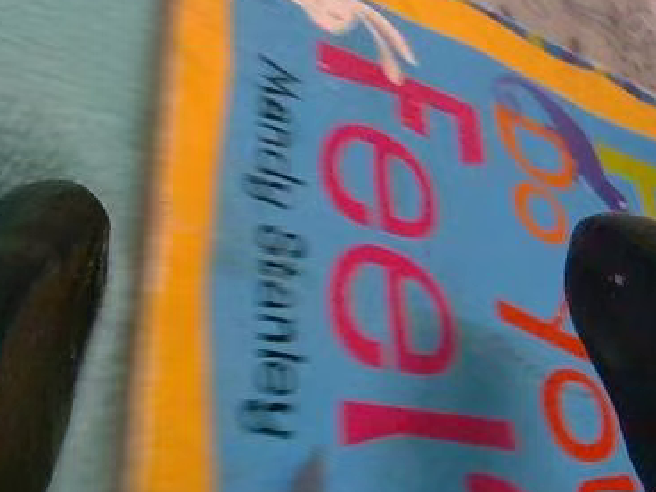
Is the surface at 605,73 nearer to the camera than the surface at 419,24, or the other way round?
the surface at 419,24
the surface at 81,409 further from lens than the surface at 517,473
Answer yes or no.
no
How far does the surface at 82,426 lie from the point of view of this shot?
9.2 centimetres
Checking: how far is the surface at 444,173 from my camera right now?
13.8 centimetres
Please tell me the depth of the surface at 9,321 as seen from the camera.
6.7 centimetres
Compute the norm of the vector from the surface at 82,426 to the surface at 444,173.
7.9 centimetres
